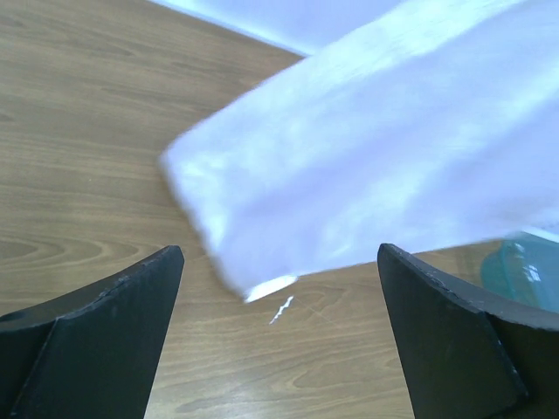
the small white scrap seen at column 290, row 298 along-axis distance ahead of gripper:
4.2 inches
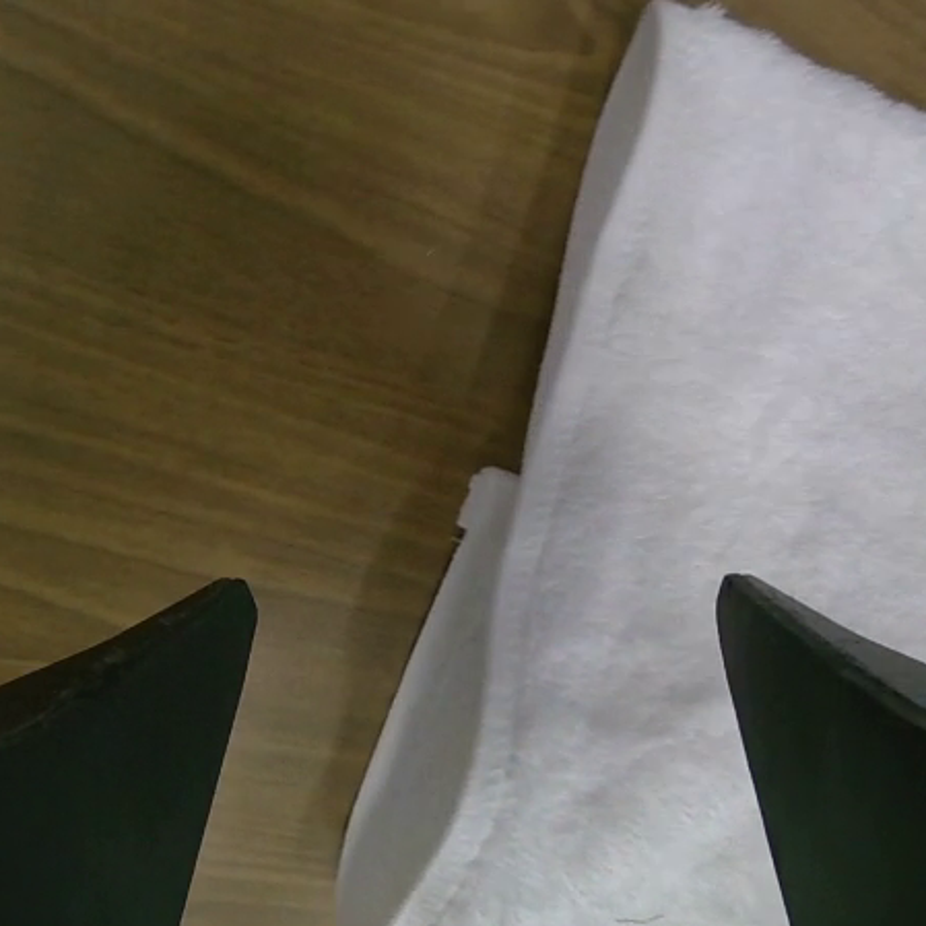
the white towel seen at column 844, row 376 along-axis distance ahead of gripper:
2.7 inches
